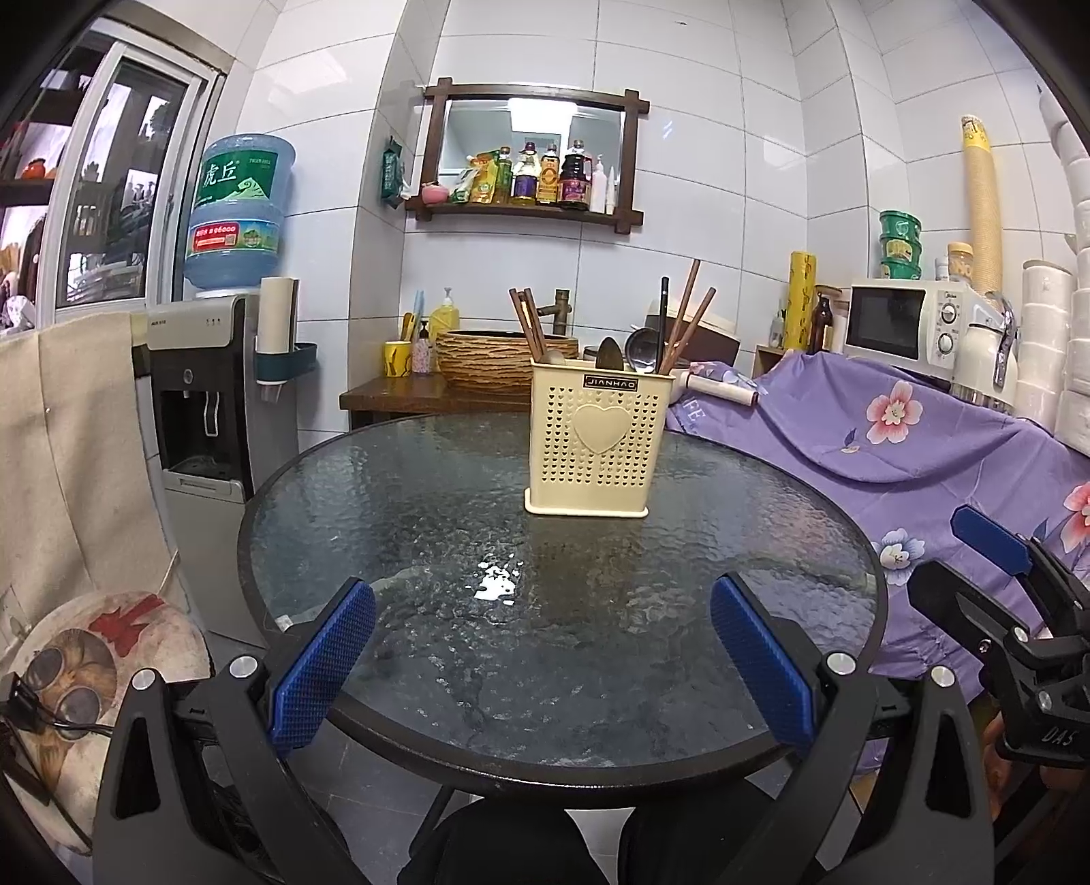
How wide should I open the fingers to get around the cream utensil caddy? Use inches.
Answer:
roughly 5.2 in
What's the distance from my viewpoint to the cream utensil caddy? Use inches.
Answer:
roughly 16.1 in
